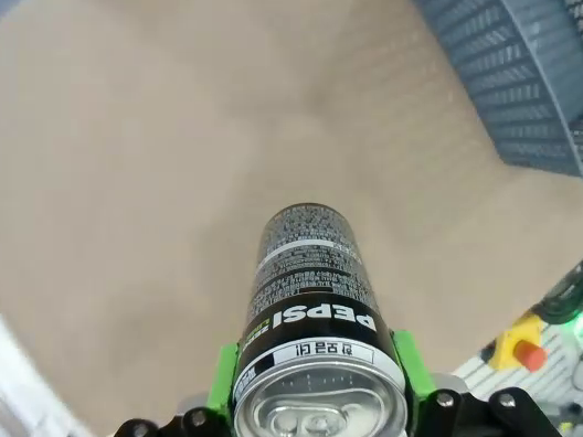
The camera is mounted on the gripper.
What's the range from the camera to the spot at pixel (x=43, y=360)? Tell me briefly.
It's roughly 34.5 cm from the lens.
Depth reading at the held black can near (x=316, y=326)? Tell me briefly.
It's roughly 11.5 cm from the lens.
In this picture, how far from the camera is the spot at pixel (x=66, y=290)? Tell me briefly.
That's 34.1 cm.
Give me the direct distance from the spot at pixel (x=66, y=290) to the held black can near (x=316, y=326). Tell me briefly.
It's about 32.1 cm.
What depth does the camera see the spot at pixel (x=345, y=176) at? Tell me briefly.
Approximately 35.9 cm.
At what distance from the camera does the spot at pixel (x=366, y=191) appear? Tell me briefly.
Roughly 36.2 cm from the viewpoint.
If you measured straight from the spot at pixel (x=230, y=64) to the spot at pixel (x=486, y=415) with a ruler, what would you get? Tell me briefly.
Just about 32.9 cm.
